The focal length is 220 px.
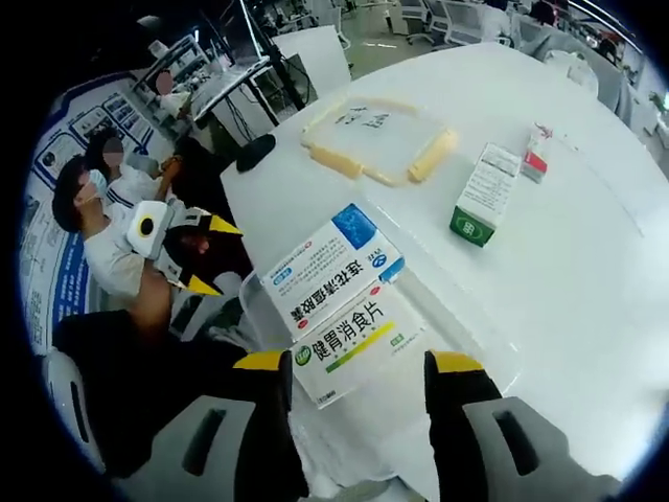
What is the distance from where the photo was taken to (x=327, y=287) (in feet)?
0.64

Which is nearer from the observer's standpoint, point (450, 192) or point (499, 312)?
point (499, 312)

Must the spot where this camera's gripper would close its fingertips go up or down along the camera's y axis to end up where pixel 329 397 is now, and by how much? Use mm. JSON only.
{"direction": "down", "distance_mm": 67}

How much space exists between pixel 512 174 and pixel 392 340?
22.4cm

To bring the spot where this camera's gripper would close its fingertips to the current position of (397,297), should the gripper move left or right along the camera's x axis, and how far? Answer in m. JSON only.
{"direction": "right", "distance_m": 0.021}

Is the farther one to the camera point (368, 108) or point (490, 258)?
point (368, 108)

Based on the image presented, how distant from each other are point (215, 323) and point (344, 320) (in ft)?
1.23

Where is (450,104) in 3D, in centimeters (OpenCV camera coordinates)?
(17.7, -29.3, 33.0)

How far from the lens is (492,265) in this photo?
22.1 cm

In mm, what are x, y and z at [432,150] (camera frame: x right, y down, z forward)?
(106, -151, 281)

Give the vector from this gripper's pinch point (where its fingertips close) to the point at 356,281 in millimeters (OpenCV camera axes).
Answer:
(-13, -32, 63)

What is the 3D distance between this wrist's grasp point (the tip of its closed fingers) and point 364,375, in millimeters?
57

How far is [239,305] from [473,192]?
0.46 m

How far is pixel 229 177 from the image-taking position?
0.40 metres

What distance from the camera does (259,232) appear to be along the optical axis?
315mm

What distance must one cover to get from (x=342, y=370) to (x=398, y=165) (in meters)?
0.26

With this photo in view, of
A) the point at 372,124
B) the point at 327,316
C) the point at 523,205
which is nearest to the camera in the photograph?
the point at 327,316

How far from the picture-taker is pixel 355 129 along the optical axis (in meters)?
0.33

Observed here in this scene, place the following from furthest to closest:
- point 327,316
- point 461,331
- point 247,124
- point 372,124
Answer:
point 247,124, point 372,124, point 461,331, point 327,316

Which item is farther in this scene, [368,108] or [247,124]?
[247,124]

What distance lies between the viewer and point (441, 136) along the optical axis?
0.29m

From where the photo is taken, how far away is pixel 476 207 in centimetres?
19.6

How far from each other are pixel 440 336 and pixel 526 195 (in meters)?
0.23

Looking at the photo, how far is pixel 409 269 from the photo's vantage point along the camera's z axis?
0.798 ft

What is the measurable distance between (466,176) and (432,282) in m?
0.16

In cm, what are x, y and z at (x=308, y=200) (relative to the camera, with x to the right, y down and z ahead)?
(-7.3, -8.0, 31.3)

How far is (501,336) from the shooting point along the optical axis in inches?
7.56
